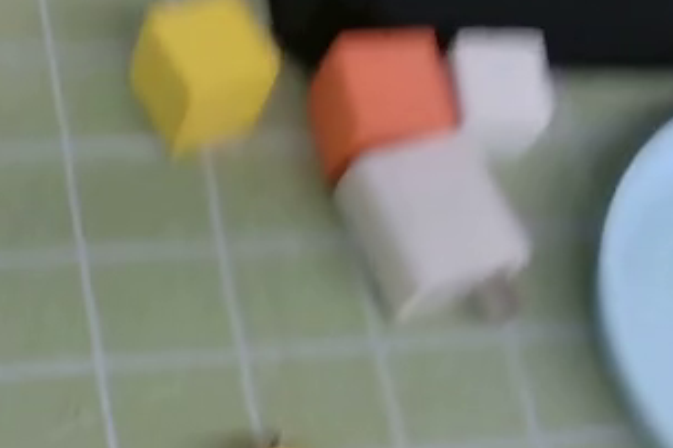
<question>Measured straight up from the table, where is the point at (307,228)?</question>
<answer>0.000 m</answer>
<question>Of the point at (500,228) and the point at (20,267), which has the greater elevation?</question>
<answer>The point at (500,228)</answer>
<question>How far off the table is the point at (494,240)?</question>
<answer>0.027 m</answer>
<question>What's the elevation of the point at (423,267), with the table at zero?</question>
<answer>0.027 m</answer>
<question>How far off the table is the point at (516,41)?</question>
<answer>0.027 m</answer>
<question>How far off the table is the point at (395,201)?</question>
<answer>0.027 m</answer>
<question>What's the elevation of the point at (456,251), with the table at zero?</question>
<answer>0.028 m</answer>
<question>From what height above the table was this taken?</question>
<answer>0.382 m</answer>
